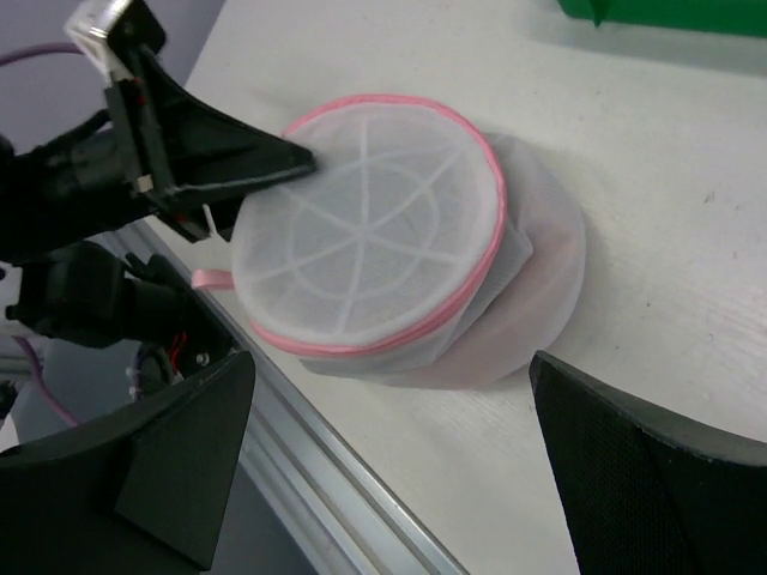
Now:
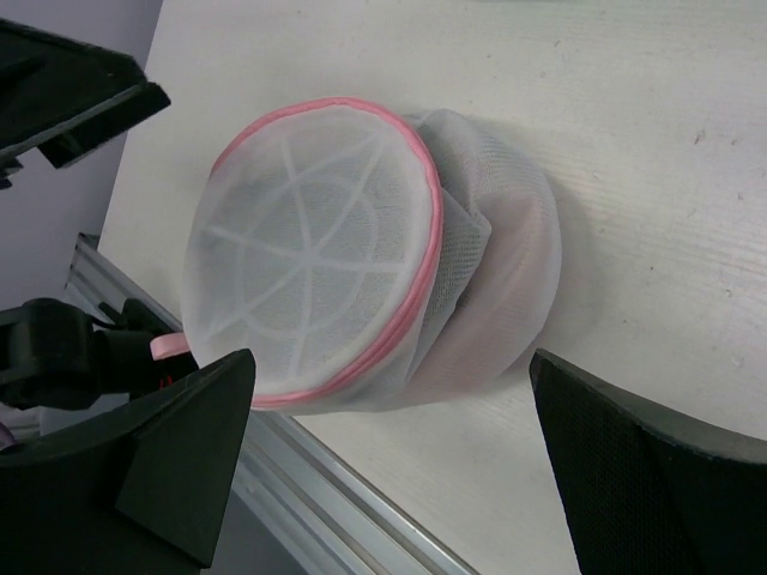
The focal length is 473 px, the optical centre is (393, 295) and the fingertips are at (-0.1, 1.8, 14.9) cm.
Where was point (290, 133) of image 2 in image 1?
[371, 118]
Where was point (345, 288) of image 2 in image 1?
[398, 267]
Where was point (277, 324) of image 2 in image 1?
[325, 284]
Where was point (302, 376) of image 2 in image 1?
[348, 334]
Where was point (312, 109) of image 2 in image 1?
[398, 103]
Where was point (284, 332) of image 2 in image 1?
[331, 293]
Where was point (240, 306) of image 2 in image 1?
[290, 259]
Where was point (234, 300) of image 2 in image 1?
[284, 253]
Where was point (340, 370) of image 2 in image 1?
[388, 336]
